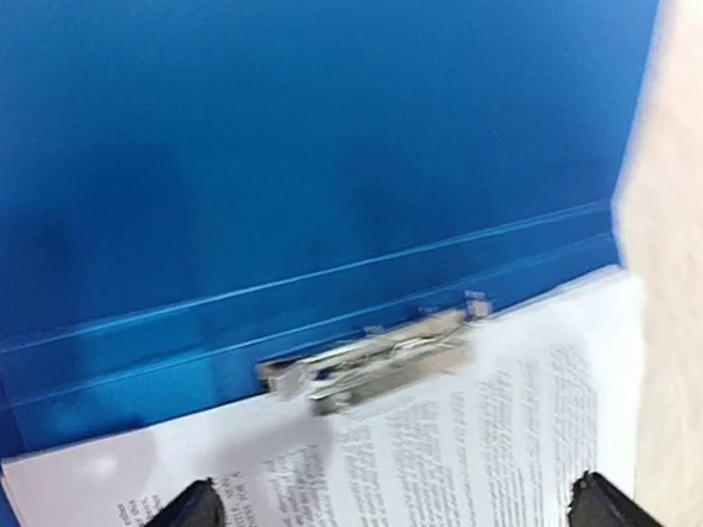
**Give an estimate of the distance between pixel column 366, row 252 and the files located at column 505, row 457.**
Approx. 0.122 m

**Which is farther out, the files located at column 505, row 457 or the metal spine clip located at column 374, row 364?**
The files

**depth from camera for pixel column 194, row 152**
Approx. 0.151 m

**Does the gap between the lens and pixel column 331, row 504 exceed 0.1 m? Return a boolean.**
True

